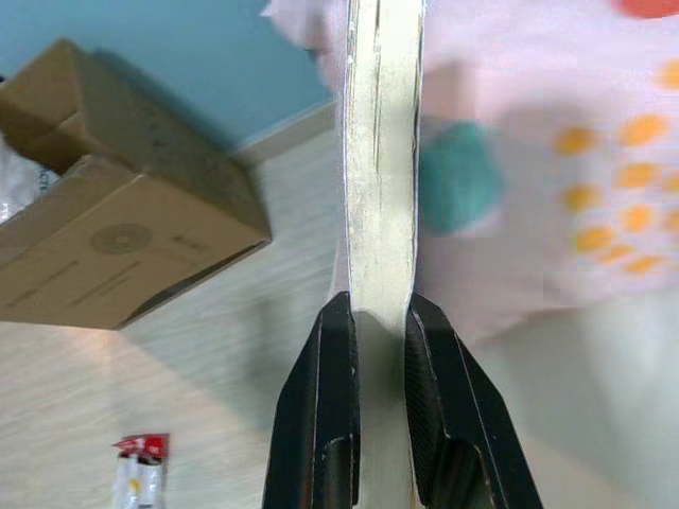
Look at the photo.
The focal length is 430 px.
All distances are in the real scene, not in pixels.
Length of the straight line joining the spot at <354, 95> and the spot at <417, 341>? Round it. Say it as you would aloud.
five centimetres

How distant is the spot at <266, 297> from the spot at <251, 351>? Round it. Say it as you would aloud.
eleven centimetres

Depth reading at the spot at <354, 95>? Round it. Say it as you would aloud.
nine centimetres

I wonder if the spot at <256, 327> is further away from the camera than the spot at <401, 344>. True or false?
true

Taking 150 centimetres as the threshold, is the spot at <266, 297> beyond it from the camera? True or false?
false

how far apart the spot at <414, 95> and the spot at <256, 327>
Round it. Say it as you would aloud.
seventy-eight centimetres

